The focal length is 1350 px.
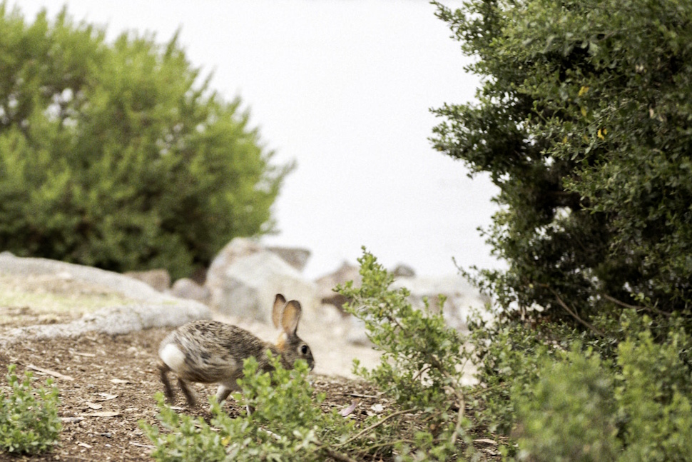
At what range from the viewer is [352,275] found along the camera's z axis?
32.0 m

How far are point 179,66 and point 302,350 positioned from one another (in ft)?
78.0

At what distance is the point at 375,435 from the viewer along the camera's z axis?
769cm

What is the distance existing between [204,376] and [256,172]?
24584 mm

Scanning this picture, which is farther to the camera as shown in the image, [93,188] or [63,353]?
[93,188]

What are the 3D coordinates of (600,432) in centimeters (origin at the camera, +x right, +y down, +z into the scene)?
(101, 80, 535)

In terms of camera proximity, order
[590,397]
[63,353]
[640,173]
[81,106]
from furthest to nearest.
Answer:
[81,106], [63,353], [640,173], [590,397]

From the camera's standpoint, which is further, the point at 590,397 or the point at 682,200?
the point at 682,200

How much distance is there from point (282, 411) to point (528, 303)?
4.70 metres

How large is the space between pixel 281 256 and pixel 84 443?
89.8ft

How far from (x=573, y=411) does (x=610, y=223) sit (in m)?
5.46

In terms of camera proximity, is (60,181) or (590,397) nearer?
(590,397)

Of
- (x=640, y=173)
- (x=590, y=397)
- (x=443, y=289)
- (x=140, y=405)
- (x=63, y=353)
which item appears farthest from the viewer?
(x=443, y=289)

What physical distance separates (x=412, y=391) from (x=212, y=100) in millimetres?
24883

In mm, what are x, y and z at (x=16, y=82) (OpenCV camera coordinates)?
(-7212, -3243, 29453)

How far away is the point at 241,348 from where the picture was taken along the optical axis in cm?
886

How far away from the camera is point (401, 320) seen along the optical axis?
283 inches

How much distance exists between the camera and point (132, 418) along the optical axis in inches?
354

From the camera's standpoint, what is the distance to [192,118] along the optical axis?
3042 centimetres

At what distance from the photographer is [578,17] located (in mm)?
6832

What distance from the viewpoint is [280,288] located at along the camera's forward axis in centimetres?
2512

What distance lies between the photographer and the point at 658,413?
20.2ft

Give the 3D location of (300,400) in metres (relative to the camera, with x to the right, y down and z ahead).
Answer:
(-0.23, 0.84, 6.73)
